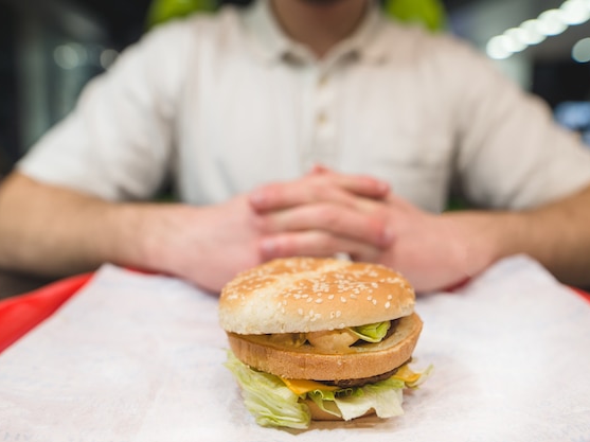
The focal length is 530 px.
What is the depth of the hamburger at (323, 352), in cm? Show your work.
Opposite edges: (220, 323), (421, 323)
Real size ≈ 9.7 cm
Apparent size = 421 - 220 = 201 px
Depth = focal length · real size / apparent size = 530 · 9.7 / 201 = 25.6 cm
